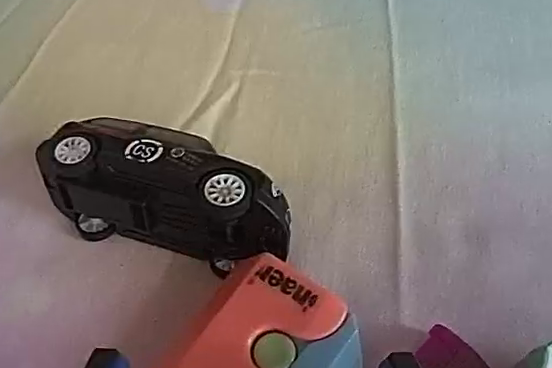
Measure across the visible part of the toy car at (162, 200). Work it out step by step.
Physical size ≈ 3.3 cm
Edges: (151, 243), (181, 132)
Size in pixels = √((181 − 151)² + (243 − 132)²) = 115 px
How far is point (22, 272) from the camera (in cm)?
17.7
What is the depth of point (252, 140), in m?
0.186
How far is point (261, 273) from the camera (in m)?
0.151
